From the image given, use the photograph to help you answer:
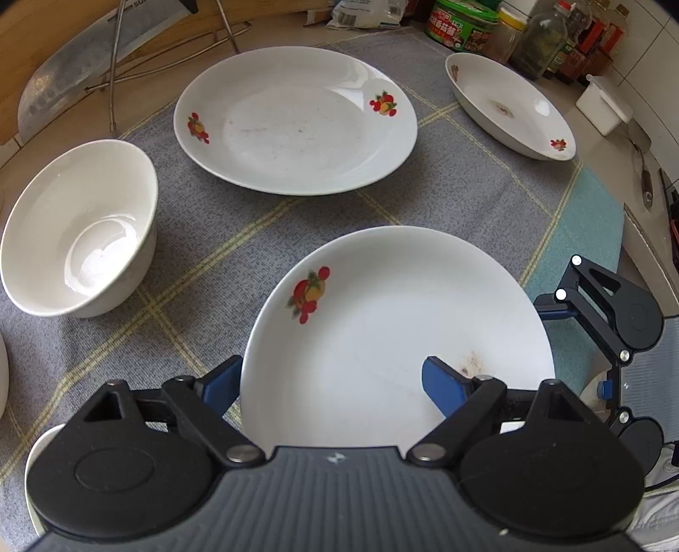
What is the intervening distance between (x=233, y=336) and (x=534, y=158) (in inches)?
12.39

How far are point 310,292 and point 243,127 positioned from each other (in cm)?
15.1

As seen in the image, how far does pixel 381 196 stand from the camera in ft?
0.71

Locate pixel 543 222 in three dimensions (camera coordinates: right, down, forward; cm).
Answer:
(19.0, -5.4, 24.4)

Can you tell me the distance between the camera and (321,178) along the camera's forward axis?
0.670 ft

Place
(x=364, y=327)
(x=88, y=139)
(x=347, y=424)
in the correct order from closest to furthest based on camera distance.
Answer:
(x=347, y=424), (x=364, y=327), (x=88, y=139)

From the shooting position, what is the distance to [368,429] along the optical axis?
145mm

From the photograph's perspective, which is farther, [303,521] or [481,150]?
[481,150]

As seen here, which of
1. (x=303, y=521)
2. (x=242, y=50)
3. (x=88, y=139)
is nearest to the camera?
(x=303, y=521)

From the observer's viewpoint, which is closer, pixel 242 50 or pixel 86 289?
pixel 86 289

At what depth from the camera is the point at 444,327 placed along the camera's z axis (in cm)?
17.1

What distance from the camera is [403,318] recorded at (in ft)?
0.55

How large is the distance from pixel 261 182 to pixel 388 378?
0.13 m

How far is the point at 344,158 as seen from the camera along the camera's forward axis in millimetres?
218

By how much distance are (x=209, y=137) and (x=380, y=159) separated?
124 millimetres

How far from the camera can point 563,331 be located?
0.651 feet

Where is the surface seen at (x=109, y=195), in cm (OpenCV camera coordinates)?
(-14.6, -5.6, 16.2)

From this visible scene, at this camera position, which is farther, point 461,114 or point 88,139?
point 461,114

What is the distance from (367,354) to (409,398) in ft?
0.11

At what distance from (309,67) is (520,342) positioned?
0.27m

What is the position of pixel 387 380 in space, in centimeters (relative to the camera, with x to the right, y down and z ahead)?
(2.7, 5.1, 15.8)

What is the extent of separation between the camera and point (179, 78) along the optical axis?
0.24 m

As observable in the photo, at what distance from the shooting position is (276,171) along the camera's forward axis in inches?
8.03
